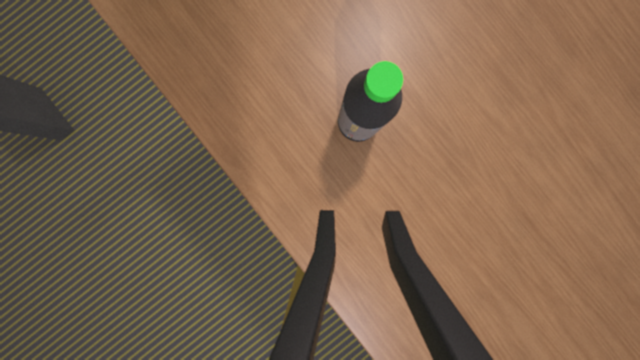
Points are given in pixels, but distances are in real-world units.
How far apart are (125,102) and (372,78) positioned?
56.72 inches

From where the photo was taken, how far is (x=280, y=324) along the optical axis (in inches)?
48.25

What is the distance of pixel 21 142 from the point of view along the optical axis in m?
1.228

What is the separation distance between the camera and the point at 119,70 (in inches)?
48.37

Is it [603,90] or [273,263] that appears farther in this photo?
[273,263]

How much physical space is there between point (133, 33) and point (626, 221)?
74.1 cm

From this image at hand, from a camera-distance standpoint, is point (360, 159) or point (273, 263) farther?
point (273, 263)

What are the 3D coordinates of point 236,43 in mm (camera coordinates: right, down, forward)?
(-117, -192, 360)

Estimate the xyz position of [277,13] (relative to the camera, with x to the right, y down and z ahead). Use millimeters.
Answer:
(-60, -234, 360)

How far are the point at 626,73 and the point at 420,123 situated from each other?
29.8cm

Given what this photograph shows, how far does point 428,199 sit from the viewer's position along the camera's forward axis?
0.359 meters

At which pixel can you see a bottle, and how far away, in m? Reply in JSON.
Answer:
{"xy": [370, 101], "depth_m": 0.229}

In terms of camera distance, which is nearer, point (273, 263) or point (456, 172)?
point (456, 172)

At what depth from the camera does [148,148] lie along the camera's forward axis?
122.8 cm

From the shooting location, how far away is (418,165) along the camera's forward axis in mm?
359

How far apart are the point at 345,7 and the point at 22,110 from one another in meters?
1.419

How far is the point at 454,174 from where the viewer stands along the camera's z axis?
0.359m

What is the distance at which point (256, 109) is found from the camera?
1.179 ft
